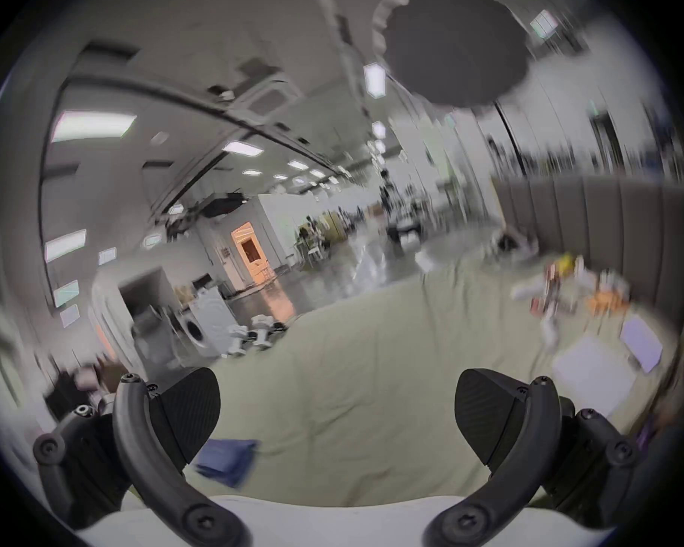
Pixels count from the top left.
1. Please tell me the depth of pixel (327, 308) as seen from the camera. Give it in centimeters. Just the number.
128.3
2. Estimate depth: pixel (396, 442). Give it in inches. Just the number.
14.2
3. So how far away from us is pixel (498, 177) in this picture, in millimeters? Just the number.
870
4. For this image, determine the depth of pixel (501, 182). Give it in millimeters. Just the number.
852
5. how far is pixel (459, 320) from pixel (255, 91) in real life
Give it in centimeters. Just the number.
372.1
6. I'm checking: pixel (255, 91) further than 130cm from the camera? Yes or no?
yes
